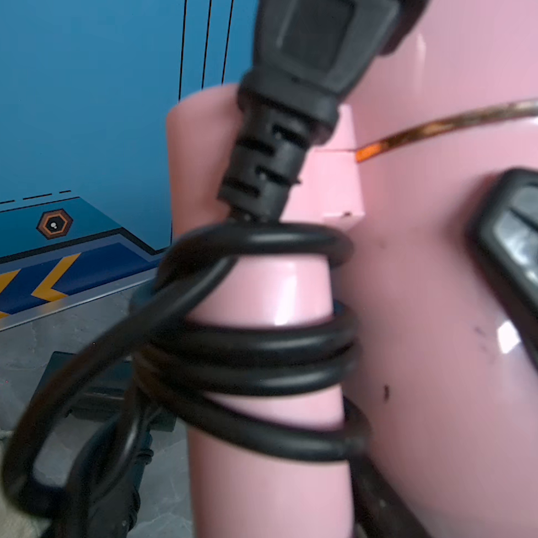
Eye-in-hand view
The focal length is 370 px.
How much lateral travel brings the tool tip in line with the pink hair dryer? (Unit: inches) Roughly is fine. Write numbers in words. Right two inches
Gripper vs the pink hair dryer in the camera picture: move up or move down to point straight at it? Up
